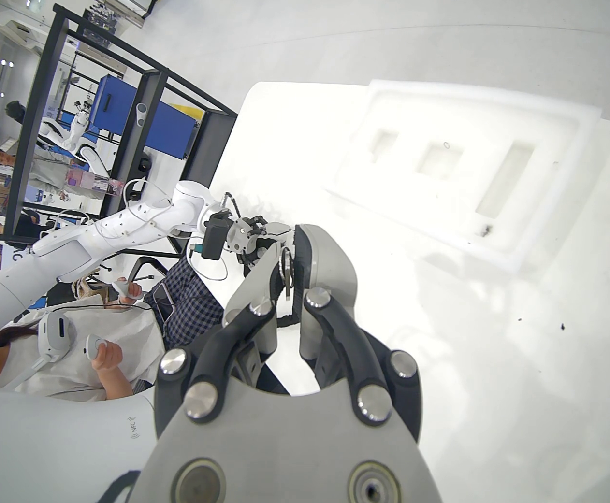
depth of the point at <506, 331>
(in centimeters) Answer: 28.3
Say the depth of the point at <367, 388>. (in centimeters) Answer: 6.1
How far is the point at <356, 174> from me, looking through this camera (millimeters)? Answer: 387
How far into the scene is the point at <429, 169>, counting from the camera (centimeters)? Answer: 32.5
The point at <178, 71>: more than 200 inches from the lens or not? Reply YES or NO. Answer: NO
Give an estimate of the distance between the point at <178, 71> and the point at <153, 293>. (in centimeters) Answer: 294.9
